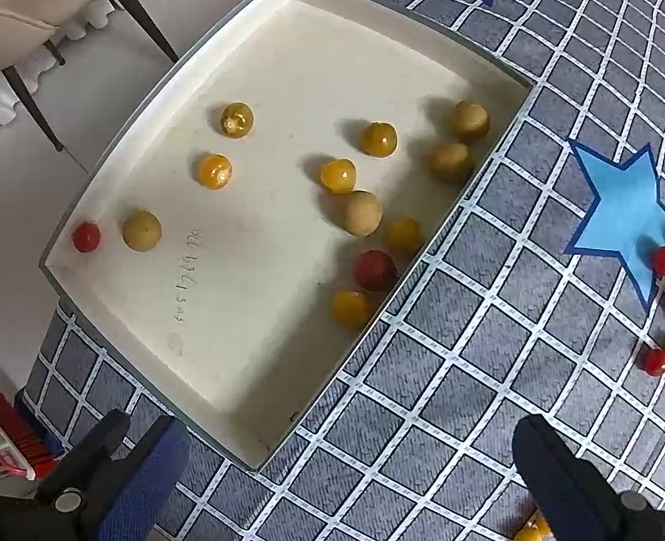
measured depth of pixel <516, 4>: 25 centimetres
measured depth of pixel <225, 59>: 26 centimetres
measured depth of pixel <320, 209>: 23 centimetres
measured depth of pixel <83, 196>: 22 centimetres
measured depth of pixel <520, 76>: 20 centimetres
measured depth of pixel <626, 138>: 23 centimetres
